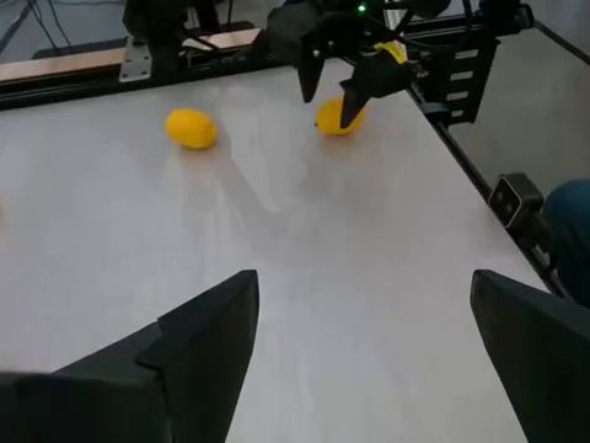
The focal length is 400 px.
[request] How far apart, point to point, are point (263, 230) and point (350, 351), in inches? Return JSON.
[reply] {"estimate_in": 6.6}
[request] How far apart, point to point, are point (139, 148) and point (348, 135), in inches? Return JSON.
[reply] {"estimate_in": 11.4}
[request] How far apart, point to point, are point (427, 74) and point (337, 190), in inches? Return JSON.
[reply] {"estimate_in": 16.1}
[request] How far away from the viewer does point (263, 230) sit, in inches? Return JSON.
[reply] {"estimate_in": 17.6}
